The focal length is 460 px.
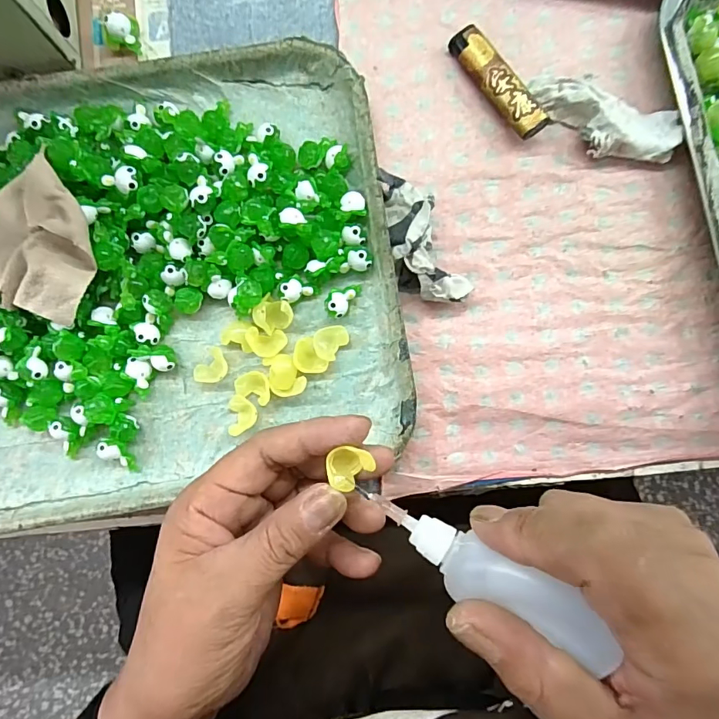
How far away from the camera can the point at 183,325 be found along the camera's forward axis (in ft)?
0.942

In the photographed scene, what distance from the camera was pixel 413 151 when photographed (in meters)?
0.296

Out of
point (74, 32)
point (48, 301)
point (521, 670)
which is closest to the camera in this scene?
point (521, 670)

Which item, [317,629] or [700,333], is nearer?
[317,629]

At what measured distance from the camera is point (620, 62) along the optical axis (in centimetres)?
30.2

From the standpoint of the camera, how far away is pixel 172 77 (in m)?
0.281

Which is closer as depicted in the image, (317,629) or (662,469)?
(317,629)

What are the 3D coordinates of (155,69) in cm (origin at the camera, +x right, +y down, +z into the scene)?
(-12.2, -17.4, 27.6)

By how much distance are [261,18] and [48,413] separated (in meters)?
0.284

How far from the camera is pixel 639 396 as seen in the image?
29.1 centimetres

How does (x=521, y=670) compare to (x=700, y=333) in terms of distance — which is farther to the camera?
(x=700, y=333)

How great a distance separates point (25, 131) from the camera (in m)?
0.276

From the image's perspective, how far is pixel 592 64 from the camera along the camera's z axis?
0.988 ft

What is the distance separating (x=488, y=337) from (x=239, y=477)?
173 millimetres

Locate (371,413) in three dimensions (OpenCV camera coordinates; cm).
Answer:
(0.7, 3.3, 28.2)

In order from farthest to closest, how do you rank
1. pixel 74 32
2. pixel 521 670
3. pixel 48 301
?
pixel 74 32 → pixel 48 301 → pixel 521 670

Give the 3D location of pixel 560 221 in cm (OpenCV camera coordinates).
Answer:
(12.9, -8.8, 29.5)

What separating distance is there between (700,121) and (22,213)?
39.2 cm

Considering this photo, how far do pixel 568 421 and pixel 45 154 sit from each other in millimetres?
342

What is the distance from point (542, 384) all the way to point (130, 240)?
269 mm

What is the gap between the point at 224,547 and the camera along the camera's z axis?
7.83 inches

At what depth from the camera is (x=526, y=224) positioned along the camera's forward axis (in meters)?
0.296

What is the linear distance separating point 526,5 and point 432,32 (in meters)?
0.064
